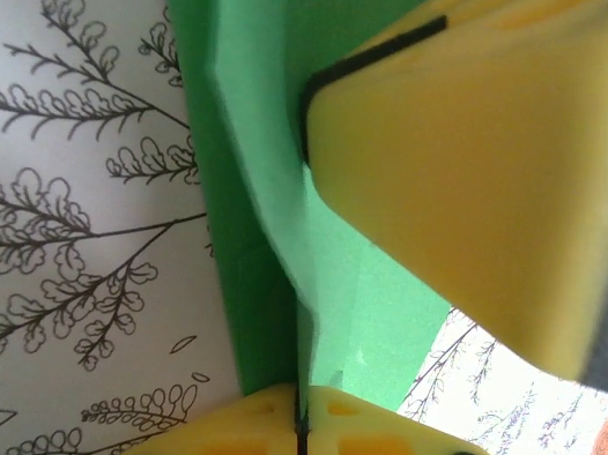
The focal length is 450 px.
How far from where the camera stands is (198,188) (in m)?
0.073

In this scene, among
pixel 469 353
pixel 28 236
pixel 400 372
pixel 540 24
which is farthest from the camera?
pixel 469 353

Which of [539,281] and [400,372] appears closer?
[539,281]

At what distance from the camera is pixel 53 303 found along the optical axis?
63mm

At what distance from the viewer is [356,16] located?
0.083m

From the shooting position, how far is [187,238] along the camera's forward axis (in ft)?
0.242

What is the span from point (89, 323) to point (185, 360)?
0.018 m

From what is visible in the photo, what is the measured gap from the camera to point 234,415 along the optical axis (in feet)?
0.244

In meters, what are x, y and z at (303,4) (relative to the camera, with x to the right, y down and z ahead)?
(0.000, -0.037, 0.075)

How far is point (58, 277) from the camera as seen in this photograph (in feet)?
0.205

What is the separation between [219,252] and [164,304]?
0.040ft

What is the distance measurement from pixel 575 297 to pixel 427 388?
9.3 cm

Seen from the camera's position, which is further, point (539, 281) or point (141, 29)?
point (141, 29)

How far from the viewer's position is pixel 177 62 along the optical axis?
0.068 meters

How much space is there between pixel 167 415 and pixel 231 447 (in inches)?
0.61

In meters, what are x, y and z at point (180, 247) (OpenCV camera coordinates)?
(-0.020, 0.003, 0.073)

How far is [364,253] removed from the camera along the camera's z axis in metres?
0.093

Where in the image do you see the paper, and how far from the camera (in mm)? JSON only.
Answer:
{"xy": [254, 195], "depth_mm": 74}
